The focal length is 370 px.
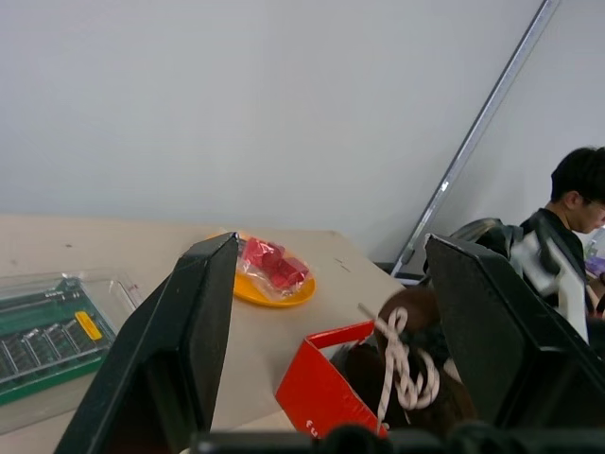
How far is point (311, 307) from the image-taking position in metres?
0.568

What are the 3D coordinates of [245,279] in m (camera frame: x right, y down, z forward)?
(-0.081, 0.075, 0.533)

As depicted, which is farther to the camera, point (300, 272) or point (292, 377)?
point (300, 272)

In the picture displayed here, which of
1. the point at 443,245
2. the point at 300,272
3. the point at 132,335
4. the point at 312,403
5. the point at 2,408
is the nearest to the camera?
the point at 132,335

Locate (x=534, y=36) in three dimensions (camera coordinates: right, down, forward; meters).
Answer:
(0.712, -0.583, 1.118)

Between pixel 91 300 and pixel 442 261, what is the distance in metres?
0.381

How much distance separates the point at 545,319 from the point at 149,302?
7.1 centimetres

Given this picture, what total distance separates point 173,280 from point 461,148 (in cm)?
134.5

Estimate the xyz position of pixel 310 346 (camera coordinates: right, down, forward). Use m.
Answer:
(0.008, 0.111, 0.343)

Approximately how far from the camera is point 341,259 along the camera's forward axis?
2.547 feet

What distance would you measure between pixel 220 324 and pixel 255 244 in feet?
1.614

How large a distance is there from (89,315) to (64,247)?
0.474 ft

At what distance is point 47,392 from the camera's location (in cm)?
29.1

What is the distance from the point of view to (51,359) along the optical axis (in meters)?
0.295

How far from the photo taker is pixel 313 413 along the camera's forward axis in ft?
1.106

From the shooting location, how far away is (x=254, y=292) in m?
0.517

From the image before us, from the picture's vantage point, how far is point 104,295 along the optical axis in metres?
0.401

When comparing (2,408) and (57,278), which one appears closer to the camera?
(2,408)

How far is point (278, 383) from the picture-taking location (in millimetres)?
401

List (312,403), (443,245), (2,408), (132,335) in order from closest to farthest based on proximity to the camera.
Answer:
1. (132,335)
2. (443,245)
3. (2,408)
4. (312,403)

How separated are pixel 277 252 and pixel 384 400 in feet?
1.054

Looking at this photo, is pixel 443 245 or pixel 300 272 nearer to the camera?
pixel 443 245

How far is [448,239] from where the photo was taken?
0.318ft
